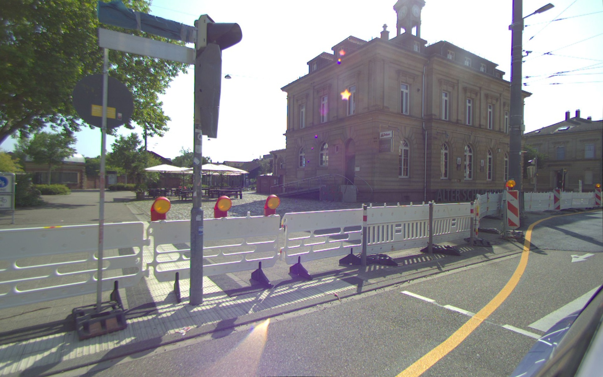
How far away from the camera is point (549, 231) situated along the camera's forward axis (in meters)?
9.74

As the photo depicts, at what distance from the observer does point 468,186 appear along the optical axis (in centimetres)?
2534

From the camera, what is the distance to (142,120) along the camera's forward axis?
83.2ft

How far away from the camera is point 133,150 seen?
142 ft

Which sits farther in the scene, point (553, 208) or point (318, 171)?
point (318, 171)

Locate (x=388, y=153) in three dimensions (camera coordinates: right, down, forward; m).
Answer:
(6.15, -2.02, 21.09)

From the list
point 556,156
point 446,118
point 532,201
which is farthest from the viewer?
point 556,156

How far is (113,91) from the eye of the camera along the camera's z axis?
3.62 m

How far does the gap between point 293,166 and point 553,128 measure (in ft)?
163

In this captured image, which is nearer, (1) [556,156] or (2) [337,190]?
(2) [337,190]

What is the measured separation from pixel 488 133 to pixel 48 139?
40738 millimetres

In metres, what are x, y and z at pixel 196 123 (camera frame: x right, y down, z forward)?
(-1.27, -0.75, 3.93)

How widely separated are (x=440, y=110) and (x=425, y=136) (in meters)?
2.08

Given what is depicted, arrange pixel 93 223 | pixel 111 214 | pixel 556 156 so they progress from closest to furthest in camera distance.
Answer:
pixel 93 223 → pixel 111 214 → pixel 556 156

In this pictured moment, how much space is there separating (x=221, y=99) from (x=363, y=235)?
6443mm

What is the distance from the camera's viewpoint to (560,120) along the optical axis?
179 feet

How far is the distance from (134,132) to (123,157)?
3.70m

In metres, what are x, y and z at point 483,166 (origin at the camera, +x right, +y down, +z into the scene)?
(15.74, -1.45, 26.36)

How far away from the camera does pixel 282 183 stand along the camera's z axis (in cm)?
2810

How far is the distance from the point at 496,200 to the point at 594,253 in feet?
24.7

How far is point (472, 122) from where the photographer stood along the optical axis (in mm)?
25498

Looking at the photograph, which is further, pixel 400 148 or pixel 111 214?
pixel 400 148

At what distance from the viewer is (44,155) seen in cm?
3075
